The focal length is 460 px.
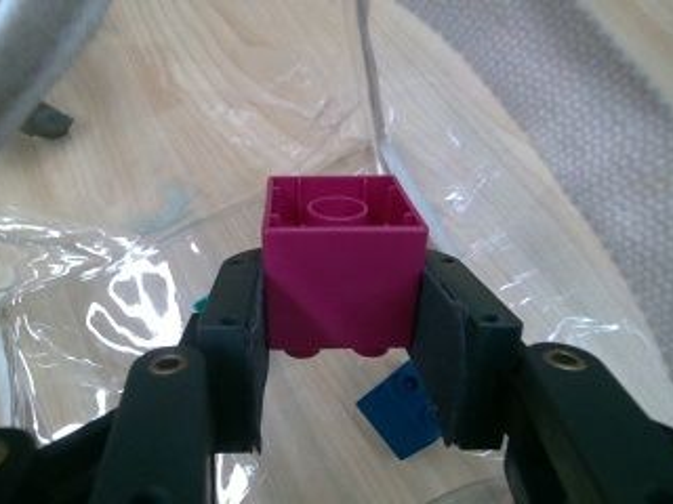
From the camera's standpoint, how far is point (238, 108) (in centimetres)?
27.5

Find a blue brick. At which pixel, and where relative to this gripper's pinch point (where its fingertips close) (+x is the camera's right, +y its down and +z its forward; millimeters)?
[400,404], offset (28, 58, 84)

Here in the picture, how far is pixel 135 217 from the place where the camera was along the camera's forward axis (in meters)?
0.26

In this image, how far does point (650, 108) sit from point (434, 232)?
0.504ft

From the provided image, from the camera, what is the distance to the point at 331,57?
0.28 metres

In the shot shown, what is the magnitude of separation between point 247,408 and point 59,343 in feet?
0.70

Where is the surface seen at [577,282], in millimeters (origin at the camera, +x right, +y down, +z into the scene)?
(119, 15, 237)

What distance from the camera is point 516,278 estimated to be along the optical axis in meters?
0.24

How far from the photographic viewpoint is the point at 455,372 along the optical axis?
78 millimetres

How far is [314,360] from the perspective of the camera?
230mm

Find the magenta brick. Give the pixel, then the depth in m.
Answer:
(341, 225), 0.094 m

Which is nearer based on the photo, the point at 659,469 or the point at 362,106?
the point at 659,469

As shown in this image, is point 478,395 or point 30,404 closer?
point 478,395

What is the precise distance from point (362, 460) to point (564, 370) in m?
0.17

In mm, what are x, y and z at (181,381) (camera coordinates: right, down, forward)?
(-22, 18, 63)

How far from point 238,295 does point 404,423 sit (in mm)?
140

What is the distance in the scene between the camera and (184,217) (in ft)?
0.84

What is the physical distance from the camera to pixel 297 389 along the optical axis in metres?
0.23

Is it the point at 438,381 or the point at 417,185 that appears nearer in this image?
the point at 438,381
